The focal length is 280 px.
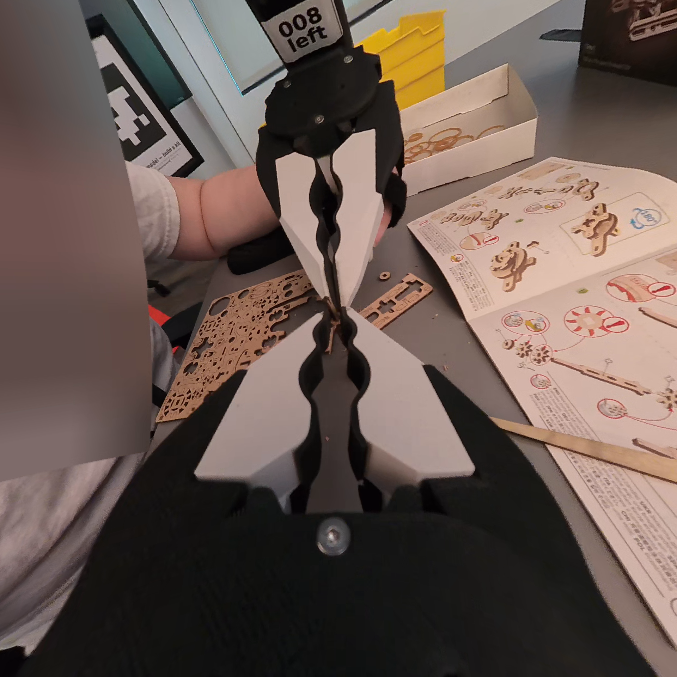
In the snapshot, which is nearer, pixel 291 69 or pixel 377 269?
pixel 291 69

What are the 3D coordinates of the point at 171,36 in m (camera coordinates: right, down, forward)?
(-1.144, -2.067, 1.946)

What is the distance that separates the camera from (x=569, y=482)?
125mm

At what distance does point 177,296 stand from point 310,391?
2.477 m

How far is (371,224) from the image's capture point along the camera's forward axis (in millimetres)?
152

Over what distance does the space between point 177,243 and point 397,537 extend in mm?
440

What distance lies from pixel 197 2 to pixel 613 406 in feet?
10.258

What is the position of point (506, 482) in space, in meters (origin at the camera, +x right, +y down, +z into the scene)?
(0.037, 0.032, 0.062)

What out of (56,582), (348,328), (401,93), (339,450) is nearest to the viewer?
(348,328)

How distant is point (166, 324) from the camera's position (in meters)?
0.643

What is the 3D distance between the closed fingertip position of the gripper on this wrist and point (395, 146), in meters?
0.097

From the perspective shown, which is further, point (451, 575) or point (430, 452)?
point (430, 452)

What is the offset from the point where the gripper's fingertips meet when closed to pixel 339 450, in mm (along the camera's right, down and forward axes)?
(2, 83, 25)

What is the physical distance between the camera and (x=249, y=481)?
63 mm

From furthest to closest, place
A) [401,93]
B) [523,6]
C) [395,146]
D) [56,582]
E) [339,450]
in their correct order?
[523,6] → [401,93] → [56,582] → [339,450] → [395,146]

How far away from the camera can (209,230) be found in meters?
0.390

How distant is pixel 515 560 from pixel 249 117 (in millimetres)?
3036

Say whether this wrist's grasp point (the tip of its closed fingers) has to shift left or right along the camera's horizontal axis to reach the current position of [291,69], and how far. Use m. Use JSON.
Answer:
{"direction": "left", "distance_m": 0.029}

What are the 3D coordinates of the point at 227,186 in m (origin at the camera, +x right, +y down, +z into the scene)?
(-0.141, -0.193, 0.361)

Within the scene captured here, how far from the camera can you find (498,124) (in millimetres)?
337

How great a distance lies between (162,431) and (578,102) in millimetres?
532

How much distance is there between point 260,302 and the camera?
0.316 metres

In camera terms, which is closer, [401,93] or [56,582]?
[56,582]

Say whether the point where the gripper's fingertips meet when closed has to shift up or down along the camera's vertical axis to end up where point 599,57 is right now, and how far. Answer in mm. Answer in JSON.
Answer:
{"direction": "up", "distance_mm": 297}

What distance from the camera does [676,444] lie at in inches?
4.67

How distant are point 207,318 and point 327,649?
13.81 inches

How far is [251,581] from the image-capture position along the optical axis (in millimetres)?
45
